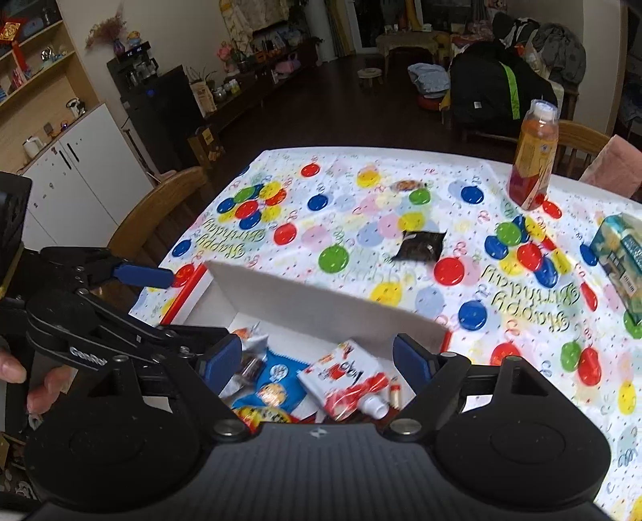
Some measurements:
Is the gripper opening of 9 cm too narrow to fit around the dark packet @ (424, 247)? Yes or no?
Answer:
no
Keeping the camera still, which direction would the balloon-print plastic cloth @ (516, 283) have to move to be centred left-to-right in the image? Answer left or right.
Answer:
left
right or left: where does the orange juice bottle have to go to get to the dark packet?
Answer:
left
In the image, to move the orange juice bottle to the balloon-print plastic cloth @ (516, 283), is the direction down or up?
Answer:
down
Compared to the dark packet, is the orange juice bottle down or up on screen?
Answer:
up
